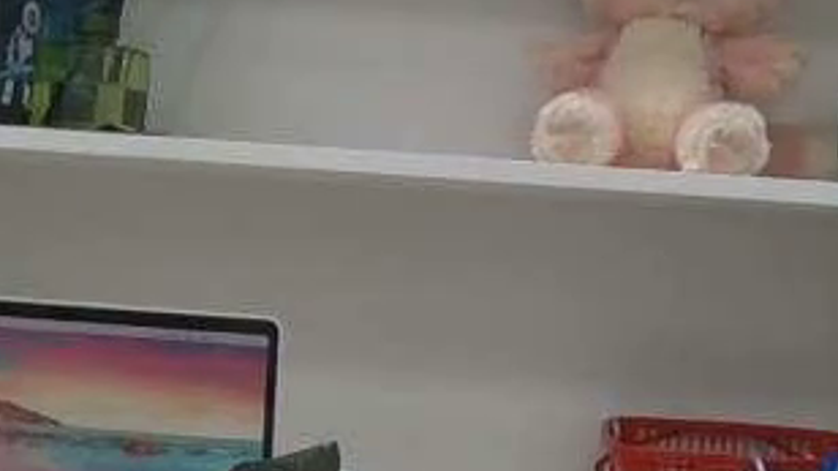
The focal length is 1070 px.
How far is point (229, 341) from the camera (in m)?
0.751
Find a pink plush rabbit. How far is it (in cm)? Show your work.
Location: (659, 91)
Endpoints: (598, 33), (798, 69)
Span in pixels = sqrt((798 - 598)^2 + (69 - 33)^2) = 203 px
Actual span ≈ 18.8 cm
Distance = focal length * actual span / span in pixels = 1070 * 18.8 / 203 = 99.1 cm
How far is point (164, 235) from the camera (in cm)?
108.9
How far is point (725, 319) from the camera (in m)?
1.085
